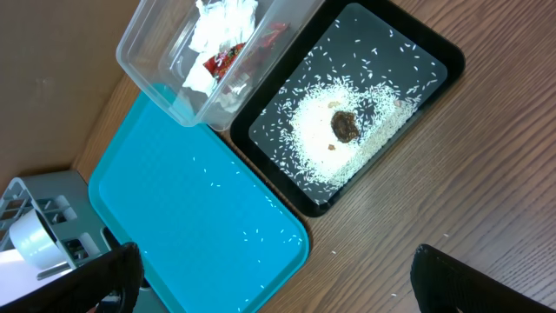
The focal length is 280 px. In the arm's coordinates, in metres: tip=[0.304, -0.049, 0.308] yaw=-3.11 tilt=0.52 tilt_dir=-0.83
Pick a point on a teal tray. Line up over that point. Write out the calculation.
Teal tray: at (182, 201)
Where the gripper would land: (357, 172)
Offset right in the image ~ -0.299 m
Offset up in the image ~ -0.064 m
Image right, in the arm's axes = (cos(yaw), sin(yaw)) = (cos(-3.11), sin(-3.11)) = (-1.000, -0.032)
Image up, in the arm's axes = (-sin(yaw), cos(yaw)) = (0.032, -1.000)
Move = offset right * image right + offset up * image up = -0.299 * (-1.000, -0.032) + (-0.064) * (0.032, -1.000) = (0.297, 0.074) m
Target = tip + move = (0.304, -0.049) + (0.297, 0.074) = (0.601, 0.025) m
Distance to move = sqrt(0.297**2 + 0.074**2) = 0.306 m
Lined up already (within 0.02 m)? 0.306 >= 0.02, so no
